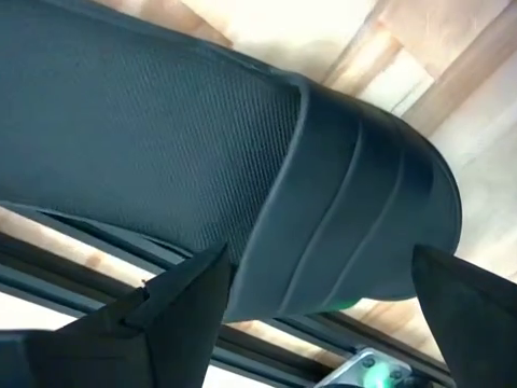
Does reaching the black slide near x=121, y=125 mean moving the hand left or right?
That's left.
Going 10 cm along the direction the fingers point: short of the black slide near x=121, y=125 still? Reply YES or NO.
NO
